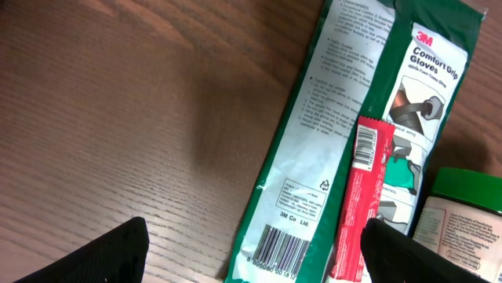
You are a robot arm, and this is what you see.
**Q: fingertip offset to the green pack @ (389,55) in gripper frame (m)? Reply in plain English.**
0.108 metres right, 0.045 metres up and 0.139 metres forward, relative to the hand.

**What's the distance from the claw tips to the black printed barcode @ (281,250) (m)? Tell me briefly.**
Approximately 0.110 metres.

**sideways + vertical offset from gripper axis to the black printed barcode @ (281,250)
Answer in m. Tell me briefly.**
Shift 0.022 metres right and 0.086 metres down.

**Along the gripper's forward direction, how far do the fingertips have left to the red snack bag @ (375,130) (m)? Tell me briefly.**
0.109 metres forward.

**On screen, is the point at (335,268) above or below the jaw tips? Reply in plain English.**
In the image, the point at (335,268) is below the jaw tips.

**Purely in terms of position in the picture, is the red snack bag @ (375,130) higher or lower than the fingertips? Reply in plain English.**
The red snack bag @ (375,130) is higher in the picture.

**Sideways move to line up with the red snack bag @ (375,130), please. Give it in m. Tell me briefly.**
Maybe 0.095 metres right.

